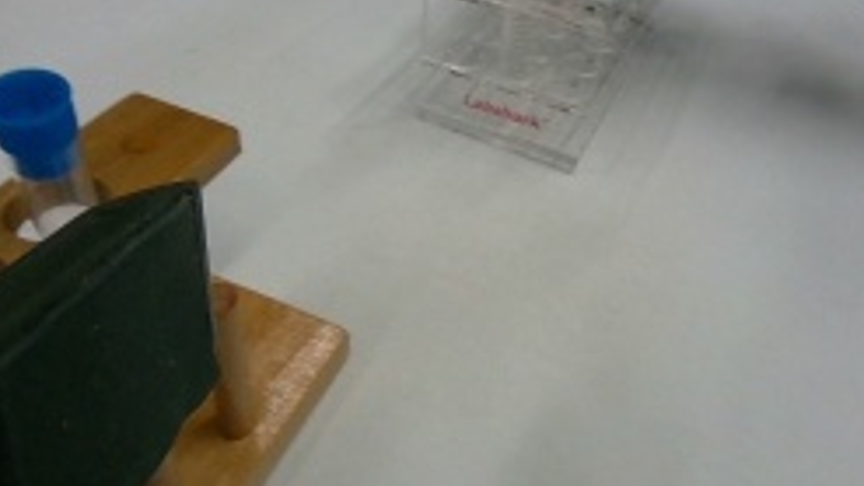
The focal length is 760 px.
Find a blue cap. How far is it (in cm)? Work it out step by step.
Pixel: (29, 96)
Edges: (27, 71), (27, 176)
Size in the image = 176 - 71 = 105 px
Real size ≈ 2.1 cm
Depth = focal length × real size / size in the image = 760 × 2.1 / 105 = 15.2 cm
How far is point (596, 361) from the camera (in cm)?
26.8
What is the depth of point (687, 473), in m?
0.24
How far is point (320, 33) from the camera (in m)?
0.41
